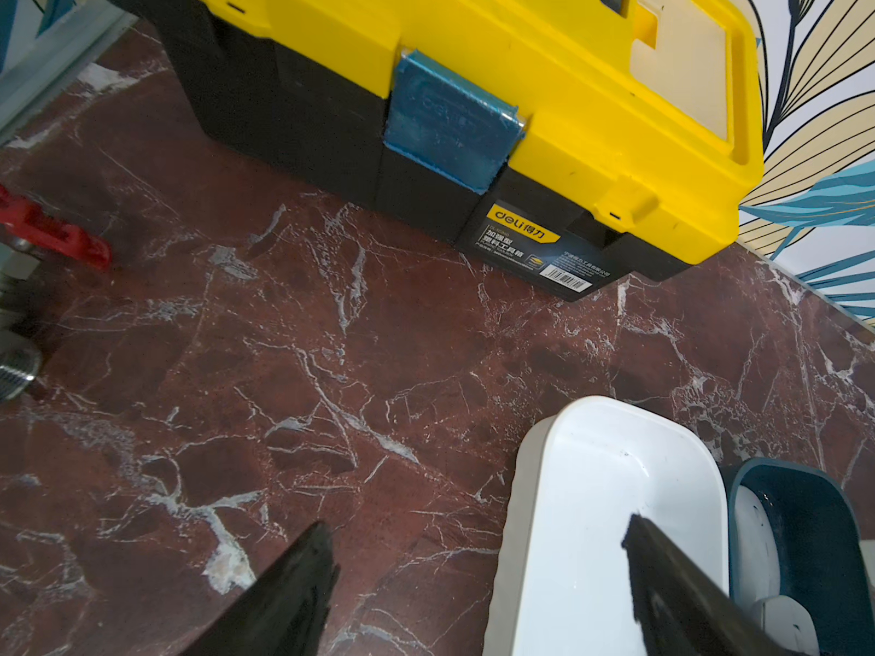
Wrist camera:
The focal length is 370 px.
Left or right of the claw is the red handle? left
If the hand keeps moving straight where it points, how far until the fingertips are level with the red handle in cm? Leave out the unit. 12.1
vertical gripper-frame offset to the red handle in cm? up 4.3
